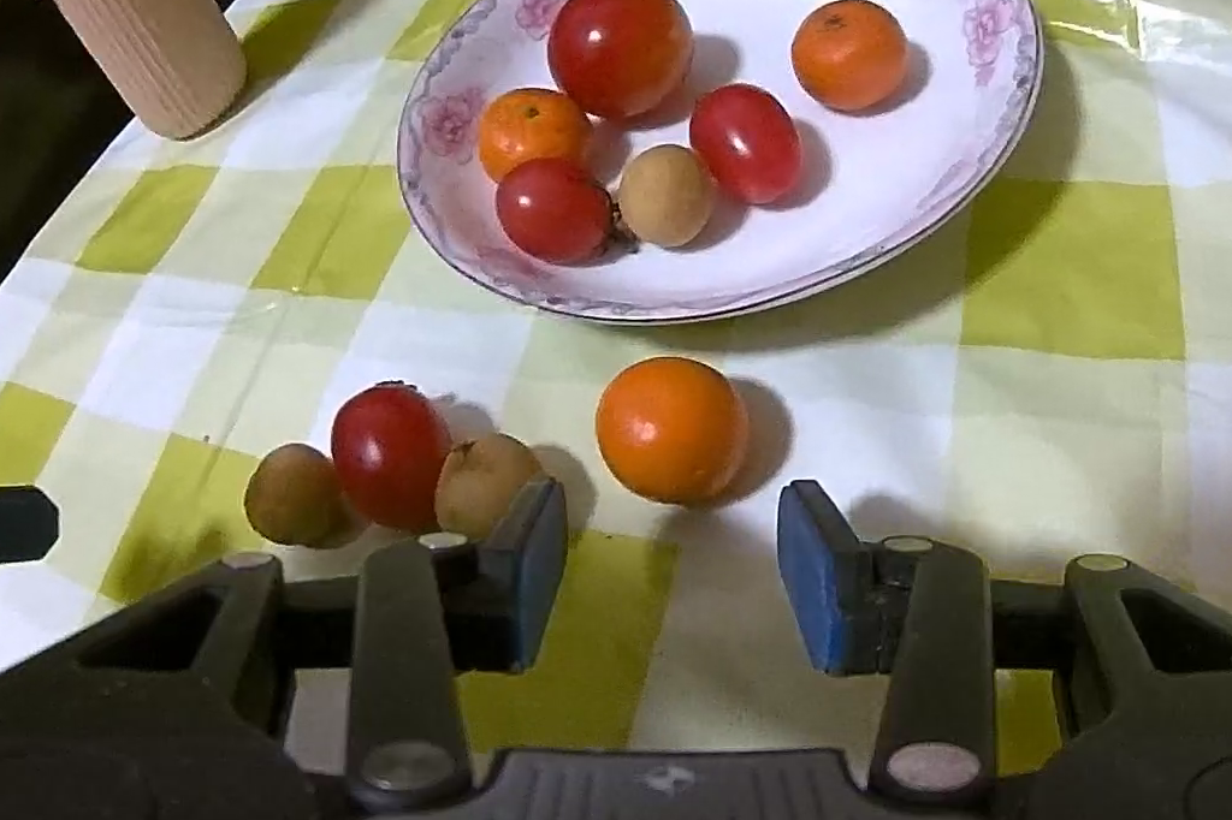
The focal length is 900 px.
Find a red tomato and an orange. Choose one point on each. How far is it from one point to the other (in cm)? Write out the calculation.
Red tomato: at (623, 41), depth ~ 24.8 cm
Orange: at (670, 421), depth ~ 18.3 cm
Difference across the image ~ 9.9 cm
Depth difference = 24.8 - 18.3 = 6.5 cm
Straight-line distance = sqrt(difference across the image**2 + depth difference**2) = sqrt(9.9**2 + 6.5**2) = 11.8 cm
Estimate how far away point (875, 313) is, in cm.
21.7
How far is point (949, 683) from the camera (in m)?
0.069
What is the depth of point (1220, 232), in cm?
20.2
